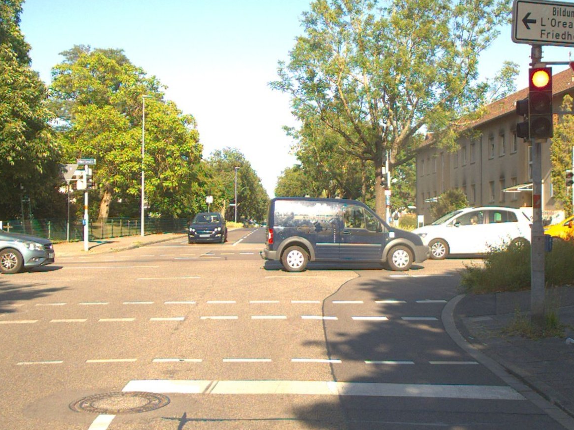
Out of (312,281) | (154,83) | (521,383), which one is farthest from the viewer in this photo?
(154,83)

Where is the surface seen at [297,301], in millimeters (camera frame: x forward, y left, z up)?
(13288, -172, -1361)

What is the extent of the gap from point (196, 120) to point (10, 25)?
67.0ft

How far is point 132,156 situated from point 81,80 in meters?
7.07

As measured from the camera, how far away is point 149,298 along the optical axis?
562 inches

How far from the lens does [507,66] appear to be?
123ft

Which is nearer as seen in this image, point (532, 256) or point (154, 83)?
point (532, 256)

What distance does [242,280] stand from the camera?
1744 cm

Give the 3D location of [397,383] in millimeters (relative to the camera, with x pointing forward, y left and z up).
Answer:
(7126, -982, -1429)

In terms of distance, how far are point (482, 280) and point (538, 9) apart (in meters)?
5.91

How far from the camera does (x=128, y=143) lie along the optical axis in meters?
50.9

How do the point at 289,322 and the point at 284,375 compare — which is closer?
the point at 284,375

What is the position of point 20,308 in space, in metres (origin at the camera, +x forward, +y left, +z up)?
(12.79, 4.22, -1.42)

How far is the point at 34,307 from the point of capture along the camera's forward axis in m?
12.9

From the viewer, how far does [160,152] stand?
5419cm

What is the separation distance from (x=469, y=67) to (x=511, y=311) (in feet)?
89.7

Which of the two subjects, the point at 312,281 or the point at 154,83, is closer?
the point at 312,281

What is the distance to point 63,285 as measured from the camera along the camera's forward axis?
17.0 metres

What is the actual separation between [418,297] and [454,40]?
25.5 meters

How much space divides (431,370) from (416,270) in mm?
12379

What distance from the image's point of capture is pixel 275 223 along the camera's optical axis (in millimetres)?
19939

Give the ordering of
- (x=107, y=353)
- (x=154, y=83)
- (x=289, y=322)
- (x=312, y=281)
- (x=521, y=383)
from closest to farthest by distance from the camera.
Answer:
(x=521, y=383)
(x=107, y=353)
(x=289, y=322)
(x=312, y=281)
(x=154, y=83)

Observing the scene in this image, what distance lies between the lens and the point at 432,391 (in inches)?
271
